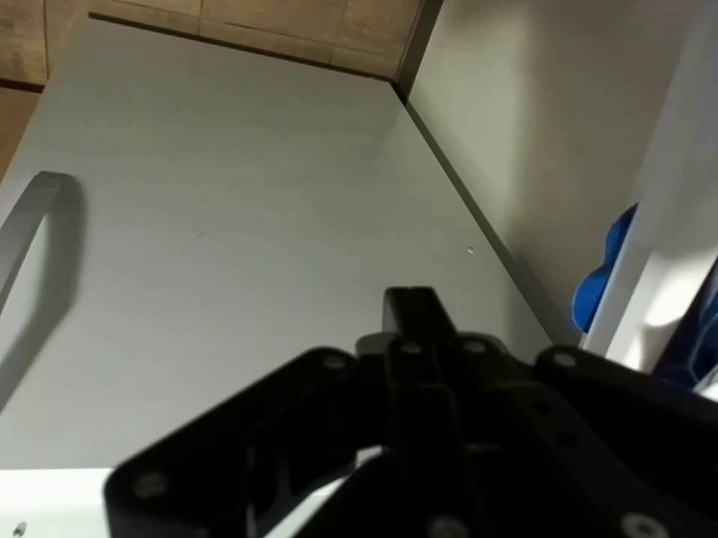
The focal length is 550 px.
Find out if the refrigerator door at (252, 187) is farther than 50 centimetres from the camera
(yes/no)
Yes
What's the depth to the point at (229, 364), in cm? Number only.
59.1
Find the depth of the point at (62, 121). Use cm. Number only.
84.2
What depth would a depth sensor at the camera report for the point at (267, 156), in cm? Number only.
96.0
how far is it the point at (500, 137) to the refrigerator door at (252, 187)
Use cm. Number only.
50.6
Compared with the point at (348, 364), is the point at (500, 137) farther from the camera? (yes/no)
Yes
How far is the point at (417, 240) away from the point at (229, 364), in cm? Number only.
42.5
